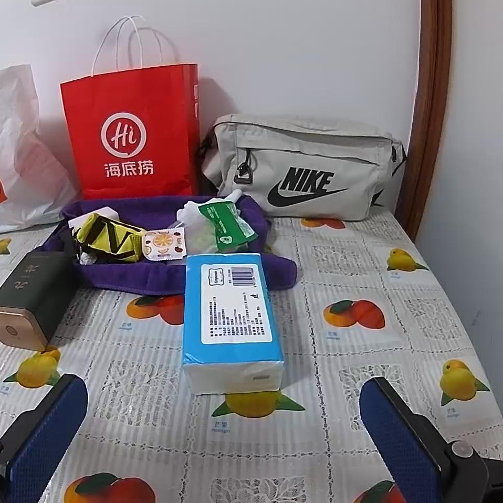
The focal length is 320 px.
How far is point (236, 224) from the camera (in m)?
0.437
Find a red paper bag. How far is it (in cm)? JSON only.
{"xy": [134, 125], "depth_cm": 49.5}
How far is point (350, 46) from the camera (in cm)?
49.1
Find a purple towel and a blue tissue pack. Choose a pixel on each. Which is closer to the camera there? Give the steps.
Purple towel: at (143, 277), depth ≈ 40.5 cm
Blue tissue pack: at (230, 339), depth ≈ 28.9 cm
Comparison: 28.9 < 40.5
Closer: blue tissue pack
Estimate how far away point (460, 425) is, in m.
0.252
